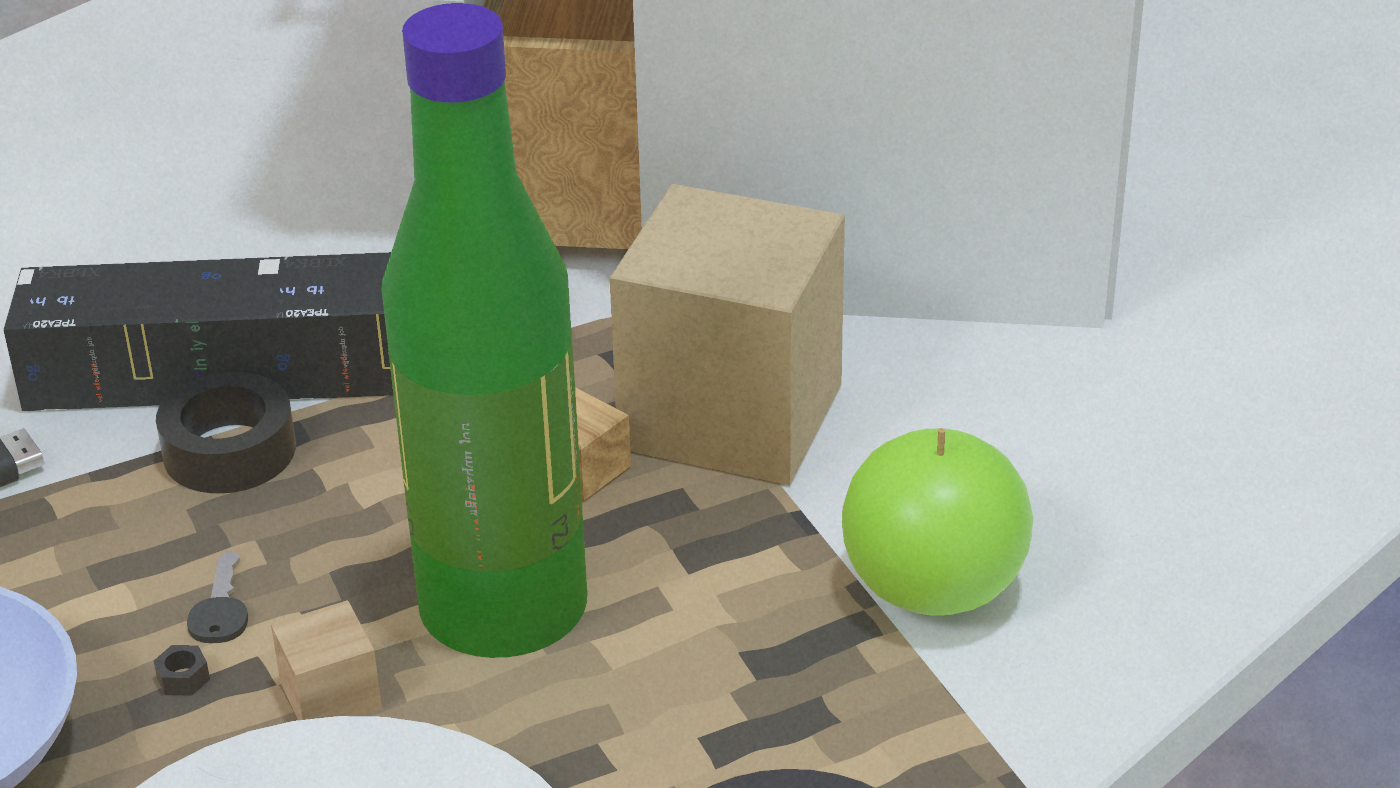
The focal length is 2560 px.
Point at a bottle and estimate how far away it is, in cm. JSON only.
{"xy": [481, 360], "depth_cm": 80.5}
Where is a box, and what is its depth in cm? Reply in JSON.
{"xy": [729, 331], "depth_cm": 91.8}
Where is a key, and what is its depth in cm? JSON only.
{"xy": [219, 608], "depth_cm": 90.2}
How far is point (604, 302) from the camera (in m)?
1.049
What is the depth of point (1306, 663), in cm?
221.6
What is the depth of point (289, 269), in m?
1.000
